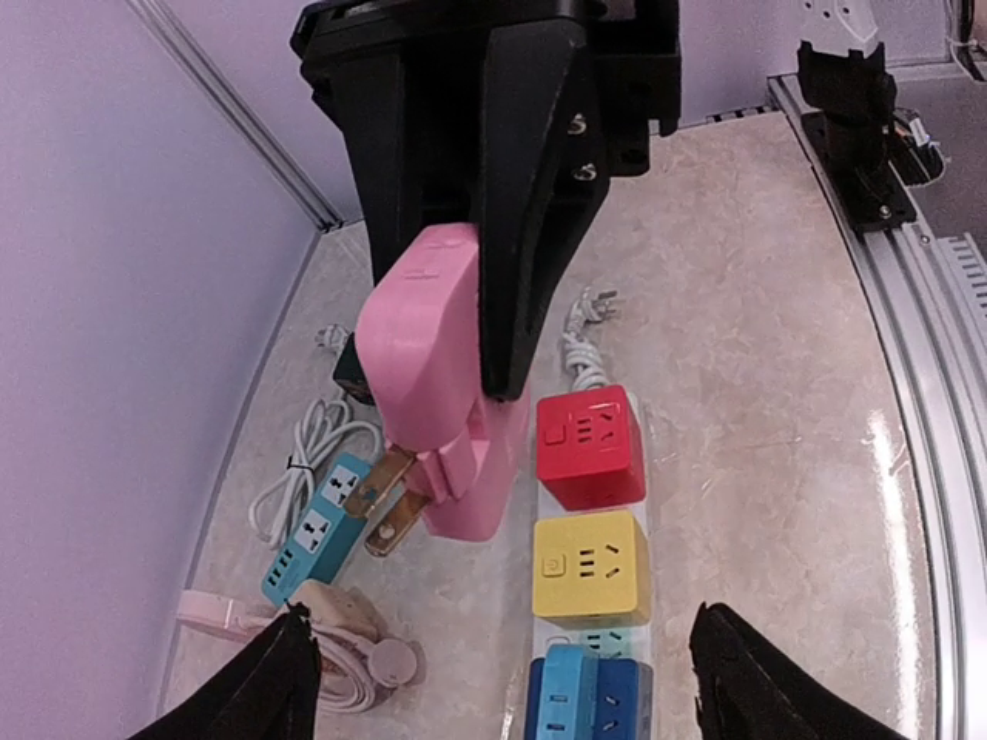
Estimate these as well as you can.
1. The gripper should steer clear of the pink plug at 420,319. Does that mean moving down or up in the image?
Down
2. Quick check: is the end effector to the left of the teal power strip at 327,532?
No
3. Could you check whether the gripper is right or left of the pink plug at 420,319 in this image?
Right
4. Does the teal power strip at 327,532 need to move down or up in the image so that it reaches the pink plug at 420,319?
Up
